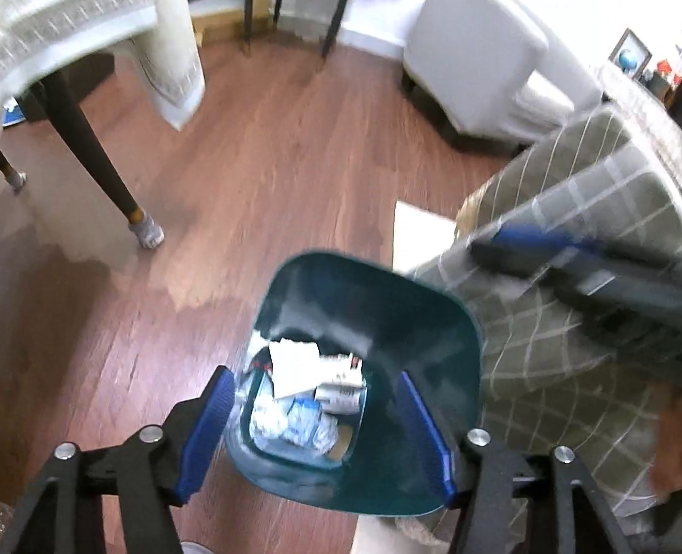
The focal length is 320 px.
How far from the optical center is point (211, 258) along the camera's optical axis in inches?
22.34

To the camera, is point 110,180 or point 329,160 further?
point 329,160

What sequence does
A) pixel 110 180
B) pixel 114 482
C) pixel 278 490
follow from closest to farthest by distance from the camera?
1. pixel 114 482
2. pixel 278 490
3. pixel 110 180

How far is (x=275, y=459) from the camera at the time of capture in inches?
16.75

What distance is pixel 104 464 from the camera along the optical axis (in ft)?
0.18

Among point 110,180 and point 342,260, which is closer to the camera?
point 342,260

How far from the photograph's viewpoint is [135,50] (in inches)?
9.17

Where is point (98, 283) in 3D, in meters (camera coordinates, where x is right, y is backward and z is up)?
(-0.458, -0.474, -0.008)

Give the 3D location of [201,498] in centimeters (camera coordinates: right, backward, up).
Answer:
(-20.9, -36.7, -34.2)

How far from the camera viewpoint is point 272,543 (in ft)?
1.18

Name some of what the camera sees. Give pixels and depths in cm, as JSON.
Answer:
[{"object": "teal plastic waste bin", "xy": [446, 322], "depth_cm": 34.0}]

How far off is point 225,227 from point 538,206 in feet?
1.82

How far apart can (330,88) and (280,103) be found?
9.33 inches

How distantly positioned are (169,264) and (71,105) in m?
0.36

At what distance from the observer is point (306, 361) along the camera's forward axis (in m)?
0.47

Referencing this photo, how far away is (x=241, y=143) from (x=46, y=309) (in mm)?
604

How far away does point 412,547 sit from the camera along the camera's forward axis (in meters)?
0.40

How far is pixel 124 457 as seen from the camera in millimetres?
56
